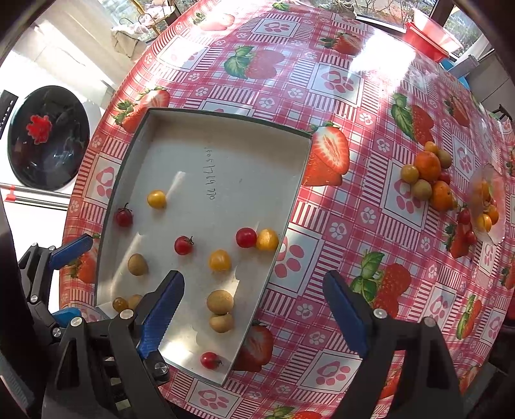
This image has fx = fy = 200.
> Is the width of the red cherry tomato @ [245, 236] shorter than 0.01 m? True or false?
False
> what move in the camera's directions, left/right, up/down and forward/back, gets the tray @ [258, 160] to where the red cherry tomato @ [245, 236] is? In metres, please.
0.013 m left / 0.081 m down / 0.017 m back
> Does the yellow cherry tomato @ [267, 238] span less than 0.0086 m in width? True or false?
False
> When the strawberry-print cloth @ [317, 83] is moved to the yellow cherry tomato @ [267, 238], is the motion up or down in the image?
Down
